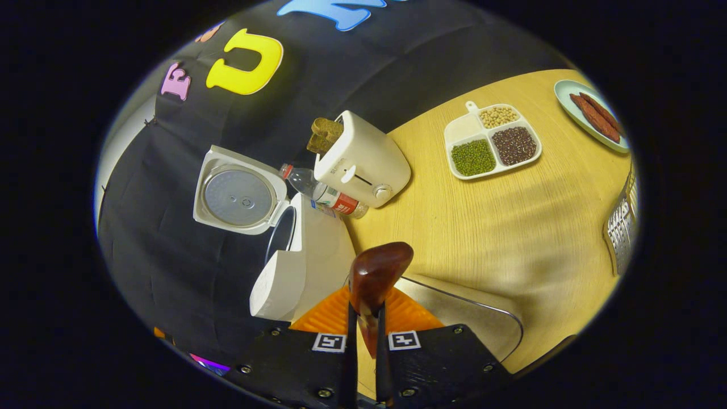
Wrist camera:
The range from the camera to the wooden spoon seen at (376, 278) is 3 in.
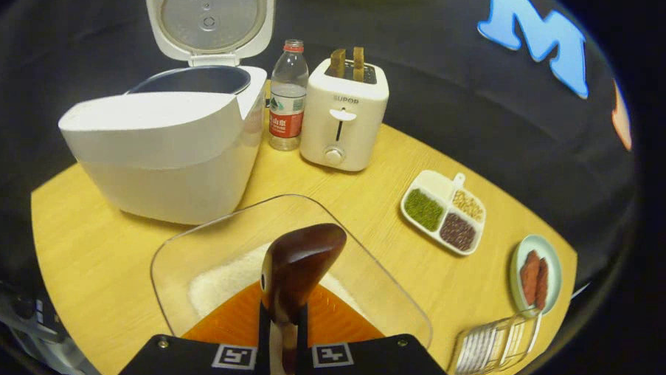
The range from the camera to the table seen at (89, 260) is 7 in.
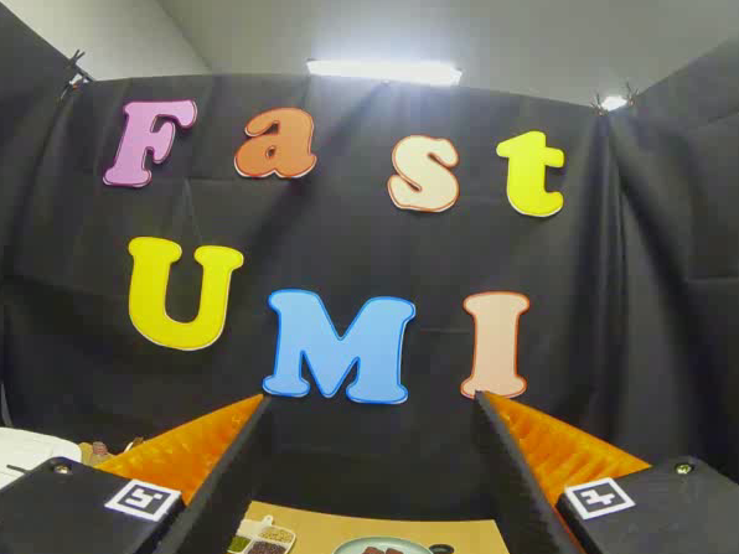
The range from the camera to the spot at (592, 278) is 36 in.
